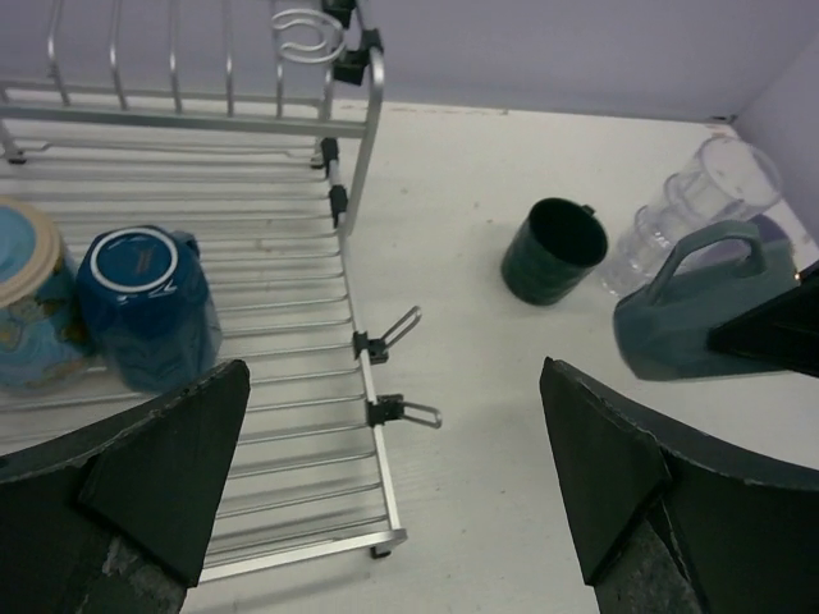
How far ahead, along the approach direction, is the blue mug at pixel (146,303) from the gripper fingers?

114 mm

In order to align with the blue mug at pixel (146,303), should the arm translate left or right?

left

